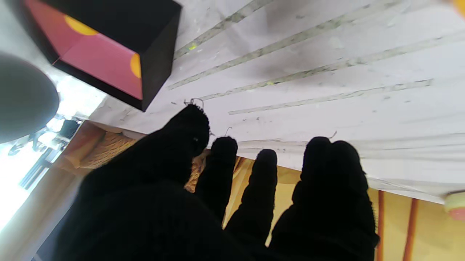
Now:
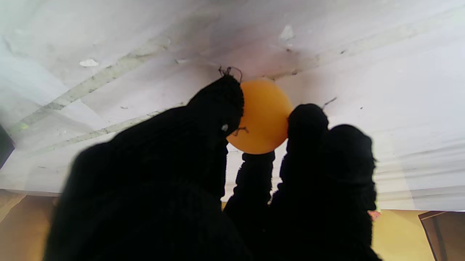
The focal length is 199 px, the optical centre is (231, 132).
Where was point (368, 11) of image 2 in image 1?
out of view
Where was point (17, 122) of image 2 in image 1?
[190, 42]
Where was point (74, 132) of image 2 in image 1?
[230, 55]
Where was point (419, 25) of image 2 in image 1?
out of view
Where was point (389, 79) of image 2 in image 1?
out of view
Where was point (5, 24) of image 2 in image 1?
out of view
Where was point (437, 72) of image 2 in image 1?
out of view
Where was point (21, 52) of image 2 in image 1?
out of view
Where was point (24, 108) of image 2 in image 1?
[207, 22]
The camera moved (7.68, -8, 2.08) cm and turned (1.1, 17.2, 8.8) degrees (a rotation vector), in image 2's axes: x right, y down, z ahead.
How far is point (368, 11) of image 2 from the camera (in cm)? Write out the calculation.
Same point in image 1: out of view, so can't triangulate
Estimated depth ≈ 8.4 cm
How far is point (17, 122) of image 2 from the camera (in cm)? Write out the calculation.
Same point in image 1: (190, 42)
Lens distortion: small
With the camera's turn undone = (190, 42) rotated by (-1.1, -17.2, -8.8) degrees = (107, 48)
Shift in x = 107 - 17 = 90 px
Pixels from centre = 107 - 231 = -124 px
Depth = (focal length * move right - pixels from centre * move ahead) / shift = (199 * 7.68 - (-124) * 2.08) / 90 = (1528.32 - (-257.92)) / 90 = 1786.24 / 90 = 19.8 cm
